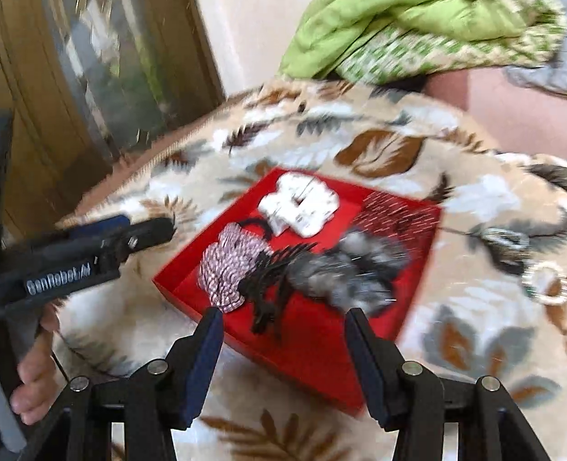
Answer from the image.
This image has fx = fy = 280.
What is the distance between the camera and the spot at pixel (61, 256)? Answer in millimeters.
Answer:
I'd say 100 mm.
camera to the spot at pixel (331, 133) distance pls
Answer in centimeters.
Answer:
I'd estimate 48.1 cm.
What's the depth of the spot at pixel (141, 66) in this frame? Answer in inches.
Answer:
31.1 in.
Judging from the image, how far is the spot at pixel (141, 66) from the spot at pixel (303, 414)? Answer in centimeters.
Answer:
Best guess: 109.5 cm.
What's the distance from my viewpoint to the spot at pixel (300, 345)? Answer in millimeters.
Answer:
Close to 225 mm.
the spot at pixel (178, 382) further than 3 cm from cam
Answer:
yes
